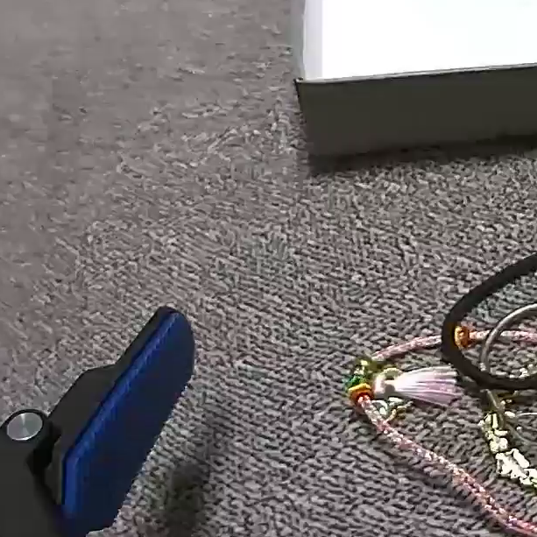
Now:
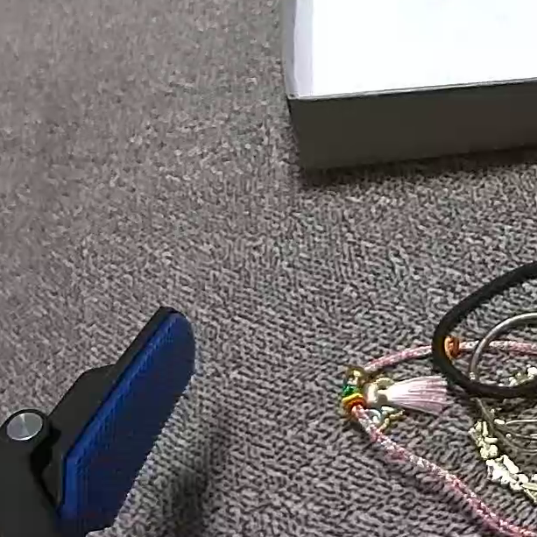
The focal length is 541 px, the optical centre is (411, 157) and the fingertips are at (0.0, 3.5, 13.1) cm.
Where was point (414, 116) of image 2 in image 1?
[425, 101]
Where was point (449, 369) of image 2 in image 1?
[459, 359]
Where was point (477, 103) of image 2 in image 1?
[489, 88]
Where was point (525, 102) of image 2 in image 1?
out of view
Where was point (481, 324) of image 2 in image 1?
[492, 313]
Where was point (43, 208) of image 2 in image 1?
[49, 195]
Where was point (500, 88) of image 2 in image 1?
[512, 73]
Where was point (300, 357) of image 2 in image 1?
[306, 346]
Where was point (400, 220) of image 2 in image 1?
[411, 207]
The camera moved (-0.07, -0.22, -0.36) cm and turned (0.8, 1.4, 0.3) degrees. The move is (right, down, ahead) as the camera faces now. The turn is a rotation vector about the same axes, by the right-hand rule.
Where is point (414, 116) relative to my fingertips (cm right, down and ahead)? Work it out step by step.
Match in image 1: (425, 101)
Lens distortion: small
Corrected for the turn = (425, 101) rotated by (-0.8, -1.4, -0.3) degrees = (411, 109)
Shift in y = 109 − 116 = -7 px, too small to triangulate
Depth by eye ≈ 18.1 cm
Right of the camera = (x − centre x) × depth / focal length = (414 − 411) × 18.1 / 541 = 0.1 cm
Down from the camera = (y − centre y) × depth / focal length = (116 − 157) × 18.1 / 541 = -1.4 cm
From the fingertips = (right, down, depth) − fingertips = (0.1, -1.4, 18.1) − (0.0, 3.5, 13.1) = (0.1, -4.9, 5.0) cm
Between the fingers? no
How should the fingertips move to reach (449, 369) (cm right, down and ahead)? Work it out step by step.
Match in image 1: (459, 359)
Lens distortion: too large to triangulate
Depth by eye ≈ 13.9 cm
Right of the camera ≈ 1.1 cm
Down from the camera ≈ 5.7 cm
From the fingertips = (right, down, depth) − fingertips = (1.1, 5.7, 13.9) − (0.0, 3.5, 13.1) = (1.1, 2.2, 0.8) cm
Between the fingers? no
